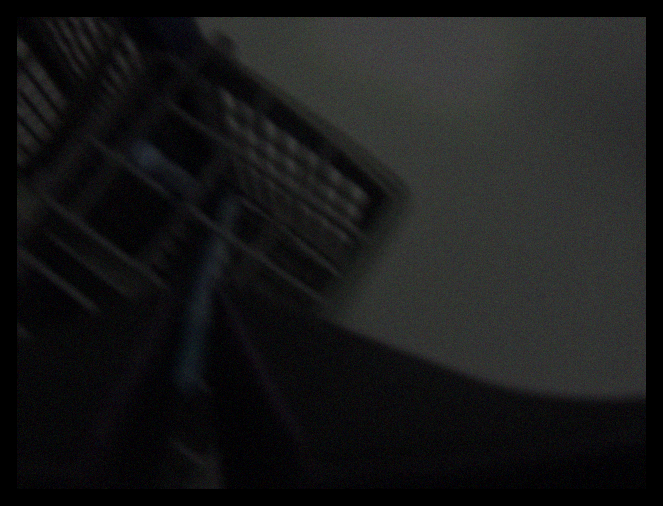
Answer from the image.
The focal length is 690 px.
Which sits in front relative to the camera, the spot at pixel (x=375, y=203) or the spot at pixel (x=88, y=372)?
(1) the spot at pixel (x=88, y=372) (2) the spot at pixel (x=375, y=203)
(1) the spot at pixel (x=88, y=372)

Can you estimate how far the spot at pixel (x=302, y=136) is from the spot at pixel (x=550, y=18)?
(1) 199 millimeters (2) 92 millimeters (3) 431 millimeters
(1) 199 millimeters

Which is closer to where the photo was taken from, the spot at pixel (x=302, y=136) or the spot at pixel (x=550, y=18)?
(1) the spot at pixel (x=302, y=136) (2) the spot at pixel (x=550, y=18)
(1) the spot at pixel (x=302, y=136)

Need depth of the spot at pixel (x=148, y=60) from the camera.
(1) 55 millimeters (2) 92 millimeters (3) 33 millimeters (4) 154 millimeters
(4) 154 millimeters

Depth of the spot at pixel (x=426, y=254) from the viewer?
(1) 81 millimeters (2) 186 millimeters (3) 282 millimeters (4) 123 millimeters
(3) 282 millimeters

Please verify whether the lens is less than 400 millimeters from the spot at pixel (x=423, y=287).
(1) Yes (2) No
(1) Yes

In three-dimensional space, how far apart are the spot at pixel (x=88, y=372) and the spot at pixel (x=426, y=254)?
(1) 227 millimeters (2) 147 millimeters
(1) 227 millimeters

